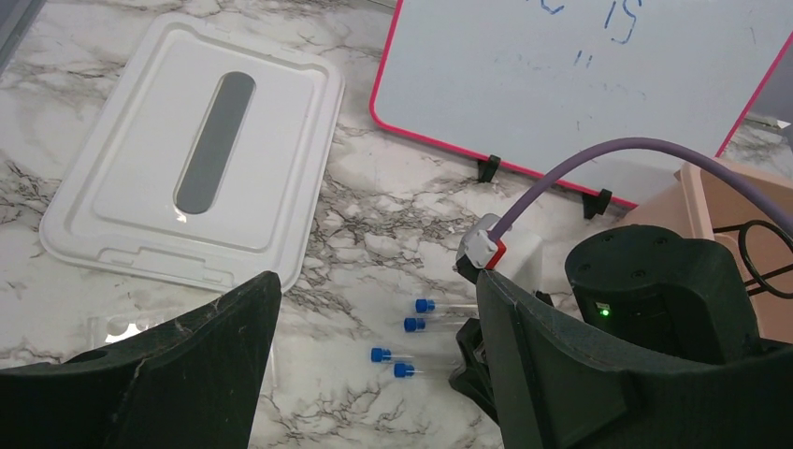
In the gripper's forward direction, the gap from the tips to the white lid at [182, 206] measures 17.2 centimeters.
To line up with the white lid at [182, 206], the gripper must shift left.
